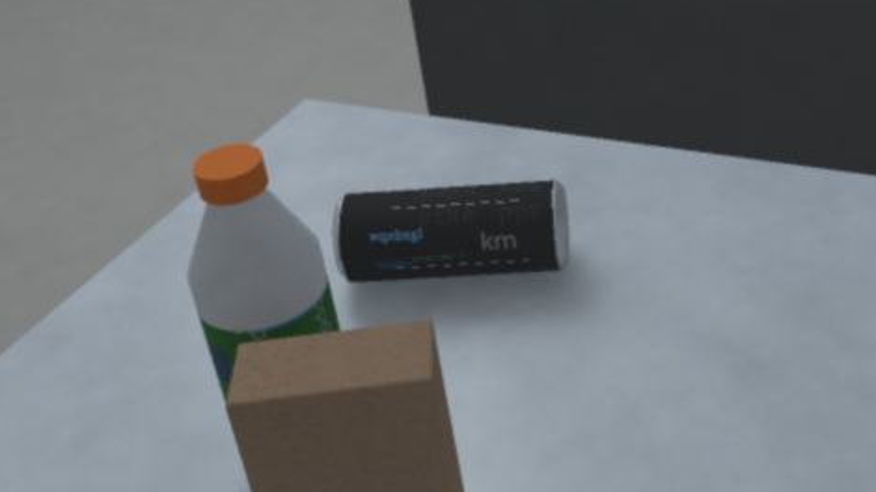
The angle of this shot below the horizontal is 34 degrees.
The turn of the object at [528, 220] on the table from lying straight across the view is 7 degrees.
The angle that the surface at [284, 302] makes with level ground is 90 degrees.
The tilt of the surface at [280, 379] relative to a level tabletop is 0 degrees.
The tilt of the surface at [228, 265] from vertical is 27 degrees.
